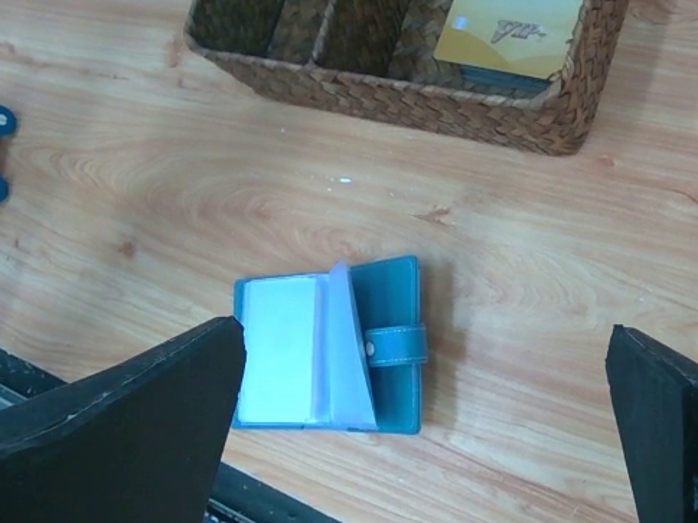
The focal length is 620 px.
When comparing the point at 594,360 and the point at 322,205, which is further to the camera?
the point at 322,205

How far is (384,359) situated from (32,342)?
1.144 ft

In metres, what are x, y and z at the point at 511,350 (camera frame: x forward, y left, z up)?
(0.359, -0.097, -0.053)

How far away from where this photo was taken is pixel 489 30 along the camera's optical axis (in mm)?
372

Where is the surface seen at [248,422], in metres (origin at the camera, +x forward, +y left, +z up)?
(0.427, 0.064, -0.108)

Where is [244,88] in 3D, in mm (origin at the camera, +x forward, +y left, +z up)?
(497, 78, 134)

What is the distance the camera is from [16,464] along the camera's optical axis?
0.079 metres

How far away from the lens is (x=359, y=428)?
0.368 meters

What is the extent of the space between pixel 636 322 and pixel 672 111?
12.5cm

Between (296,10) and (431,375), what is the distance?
294 mm

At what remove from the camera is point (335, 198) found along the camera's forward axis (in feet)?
1.436

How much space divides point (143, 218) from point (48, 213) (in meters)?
0.110

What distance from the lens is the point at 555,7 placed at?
0.352m

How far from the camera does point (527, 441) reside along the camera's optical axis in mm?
345

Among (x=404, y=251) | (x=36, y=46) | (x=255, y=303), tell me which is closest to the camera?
(x=404, y=251)

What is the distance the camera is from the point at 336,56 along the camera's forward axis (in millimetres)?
399

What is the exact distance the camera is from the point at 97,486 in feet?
0.313

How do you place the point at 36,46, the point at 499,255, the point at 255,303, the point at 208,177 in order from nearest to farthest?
1. the point at 499,255
2. the point at 255,303
3. the point at 208,177
4. the point at 36,46

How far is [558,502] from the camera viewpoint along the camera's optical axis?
331 mm

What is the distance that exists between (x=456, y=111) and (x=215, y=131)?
22.6cm

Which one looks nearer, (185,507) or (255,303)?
(185,507)

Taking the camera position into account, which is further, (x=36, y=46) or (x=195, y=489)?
(x=36, y=46)

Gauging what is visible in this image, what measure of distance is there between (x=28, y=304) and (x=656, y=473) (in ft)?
1.853
